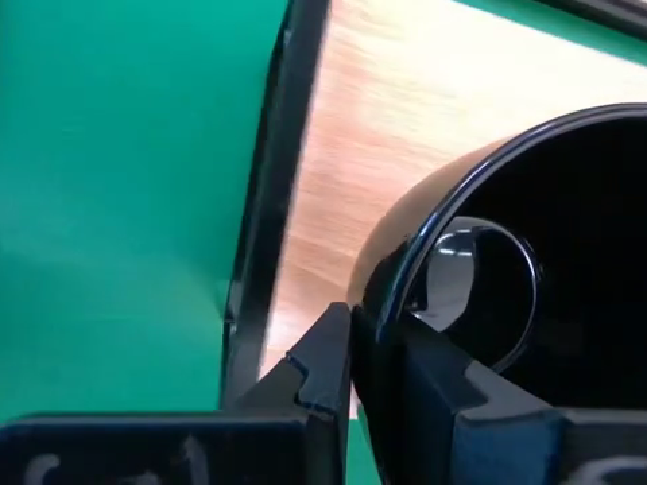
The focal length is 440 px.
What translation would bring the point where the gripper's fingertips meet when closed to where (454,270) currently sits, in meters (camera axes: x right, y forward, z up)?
(0.042, 0.063, 0.009)

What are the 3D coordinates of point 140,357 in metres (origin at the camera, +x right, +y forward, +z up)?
(-0.142, 0.336, -0.089)

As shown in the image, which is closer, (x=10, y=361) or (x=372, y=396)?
(x=372, y=396)

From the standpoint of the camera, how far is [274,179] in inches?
6.57

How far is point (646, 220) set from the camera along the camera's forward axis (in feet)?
0.44

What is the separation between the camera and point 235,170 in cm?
34.0

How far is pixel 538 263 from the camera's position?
169 mm

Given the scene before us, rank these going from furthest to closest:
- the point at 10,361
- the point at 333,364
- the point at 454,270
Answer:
the point at 10,361 > the point at 454,270 > the point at 333,364

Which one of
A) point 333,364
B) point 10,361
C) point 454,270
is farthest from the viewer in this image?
point 10,361

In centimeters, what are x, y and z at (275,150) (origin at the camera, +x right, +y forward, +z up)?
(-1.8, 16.4, 3.5)

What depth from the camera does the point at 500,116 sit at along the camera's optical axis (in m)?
0.21

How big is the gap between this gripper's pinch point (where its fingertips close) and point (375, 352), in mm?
23

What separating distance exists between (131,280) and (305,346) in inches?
11.30

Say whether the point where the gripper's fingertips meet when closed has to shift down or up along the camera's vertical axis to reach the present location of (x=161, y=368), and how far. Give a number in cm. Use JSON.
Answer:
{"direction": "down", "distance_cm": 7.9}

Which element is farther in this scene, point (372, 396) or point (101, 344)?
point (101, 344)

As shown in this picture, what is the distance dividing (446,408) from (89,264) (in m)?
0.32

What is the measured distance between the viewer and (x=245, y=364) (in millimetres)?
181

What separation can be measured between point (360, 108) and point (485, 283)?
3.68 inches

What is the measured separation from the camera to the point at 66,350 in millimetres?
322

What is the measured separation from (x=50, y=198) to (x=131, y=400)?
0.16 meters

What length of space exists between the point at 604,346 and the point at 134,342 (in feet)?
1.01

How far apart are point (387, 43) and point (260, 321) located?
0.441 ft

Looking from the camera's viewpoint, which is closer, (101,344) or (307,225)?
(307,225)

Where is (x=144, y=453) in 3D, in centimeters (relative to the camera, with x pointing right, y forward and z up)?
(-1.5, 3.6, -1.7)

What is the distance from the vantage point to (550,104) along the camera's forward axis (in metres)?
0.22

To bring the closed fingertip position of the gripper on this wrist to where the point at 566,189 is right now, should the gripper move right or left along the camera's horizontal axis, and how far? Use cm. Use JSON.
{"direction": "right", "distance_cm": 6.8}

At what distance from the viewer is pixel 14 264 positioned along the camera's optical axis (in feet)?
1.01
